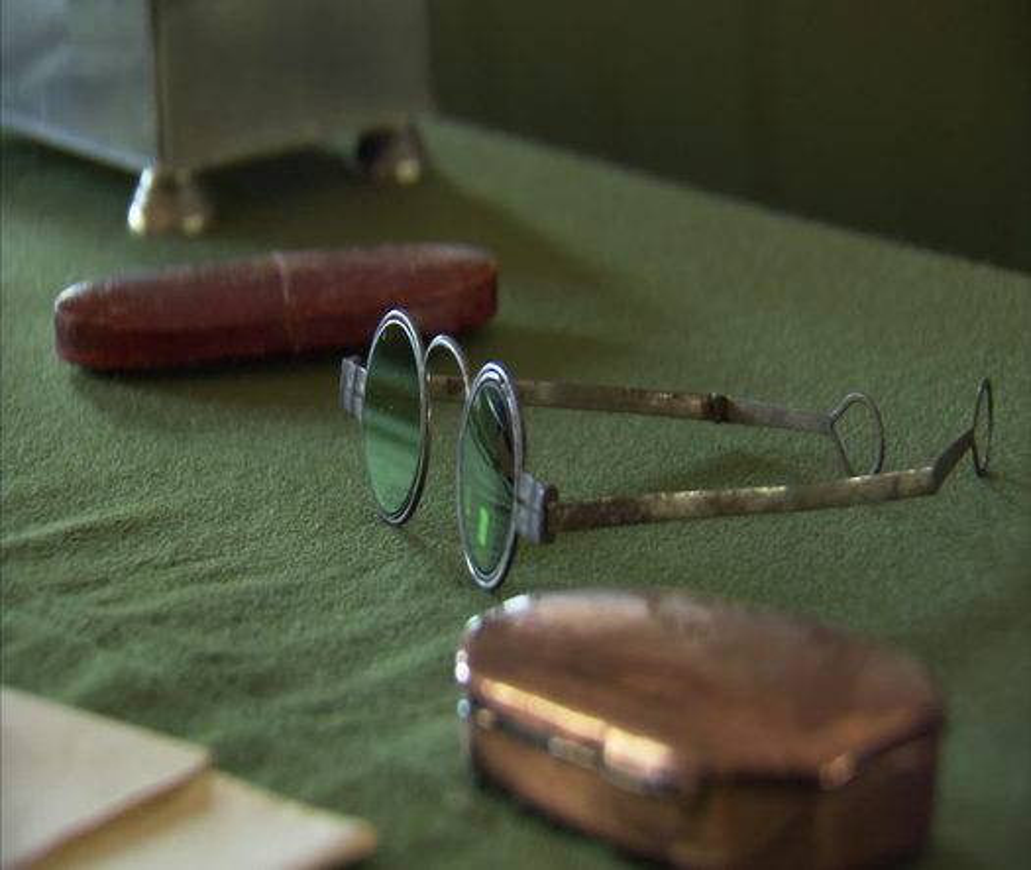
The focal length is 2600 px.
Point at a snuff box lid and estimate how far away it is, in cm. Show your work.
Pixel: (692, 688)
Endpoints: (460, 656), (943, 719)
Size in pixels = sqrt((943 - 460)^2 + (719 - 656)^2) = 487 px
True size ≈ 7.1 cm
Depth = focal length * true size / size in pixels = 2600 * 7.1 / 487 = 37.9 cm
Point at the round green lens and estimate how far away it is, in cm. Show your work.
Pixel: (488, 480)
Endpoints: (482, 580), (488, 381)
Size in pixels = sqrt((488 - 482)^2 + (580 - 381)^2) = 199 px
True size ≈ 3.5 cm
Depth = focal length * true size / size in pixels = 2600 * 3.5 / 199 = 45.7 cm
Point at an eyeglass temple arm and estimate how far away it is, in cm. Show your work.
Pixel: (749, 497)
Endpoints: (521, 525), (988, 458)
Size in pixels = sqrt((988 - 521)^2 + (525 - 458)^2) = 472 px
True size ≈ 8.3 cm
Depth = focal length * true size / size in pixels = 2600 * 8.3 / 472 = 45.7 cm
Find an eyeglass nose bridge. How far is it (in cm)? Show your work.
Pixel: (456, 356)
Endpoints: (434, 336), (468, 393)
Size in pixels = sqrt((468 - 434)^2 + (393 - 336)^2) = 66 px
True size ≈ 1.2 cm
Depth = focal length * true size / size in pixels = 2600 * 1.2 / 66 = 47.3 cm
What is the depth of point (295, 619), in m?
0.455
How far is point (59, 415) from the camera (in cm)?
54.8
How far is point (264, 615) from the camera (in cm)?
45.7
